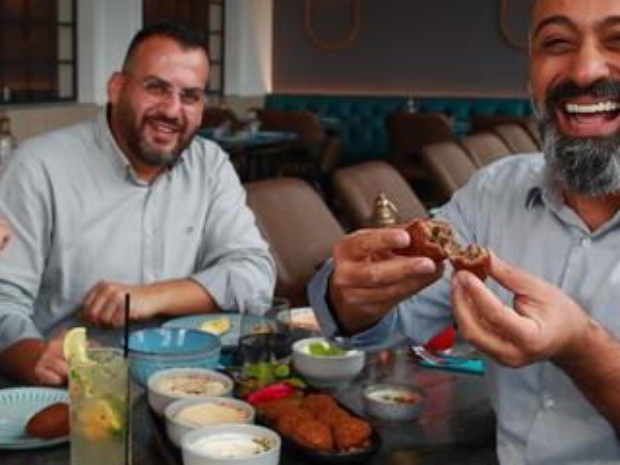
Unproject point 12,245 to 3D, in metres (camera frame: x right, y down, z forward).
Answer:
(-0.68, 0.03, 2.19)

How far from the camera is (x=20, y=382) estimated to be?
5.45 ft

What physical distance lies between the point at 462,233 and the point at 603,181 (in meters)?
0.32

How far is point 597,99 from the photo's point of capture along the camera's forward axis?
1.40 metres

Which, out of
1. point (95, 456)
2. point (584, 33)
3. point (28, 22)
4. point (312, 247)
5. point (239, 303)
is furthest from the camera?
point (28, 22)

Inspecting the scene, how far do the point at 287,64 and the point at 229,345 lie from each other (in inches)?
353

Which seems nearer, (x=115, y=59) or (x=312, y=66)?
(x=115, y=59)

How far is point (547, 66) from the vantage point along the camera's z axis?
1446mm

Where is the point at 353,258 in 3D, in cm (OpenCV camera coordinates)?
(6, 4, 142)

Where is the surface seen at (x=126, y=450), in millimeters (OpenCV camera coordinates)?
(-230, 273, 1209)

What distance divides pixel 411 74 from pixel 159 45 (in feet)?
25.7

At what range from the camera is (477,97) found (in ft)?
31.7

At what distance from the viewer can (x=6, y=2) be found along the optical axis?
754 centimetres

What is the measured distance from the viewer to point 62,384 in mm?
1562

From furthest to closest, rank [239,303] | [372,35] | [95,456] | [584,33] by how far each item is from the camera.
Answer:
[372,35] > [239,303] > [584,33] > [95,456]

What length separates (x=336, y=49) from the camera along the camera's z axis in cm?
1027

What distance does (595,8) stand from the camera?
138cm

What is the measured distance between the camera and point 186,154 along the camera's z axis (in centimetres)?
252

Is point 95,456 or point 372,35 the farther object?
point 372,35

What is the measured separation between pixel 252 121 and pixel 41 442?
6.42 metres

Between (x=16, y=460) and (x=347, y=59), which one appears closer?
(x=16, y=460)

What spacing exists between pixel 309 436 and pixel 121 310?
0.70 metres

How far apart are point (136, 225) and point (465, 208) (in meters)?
0.96
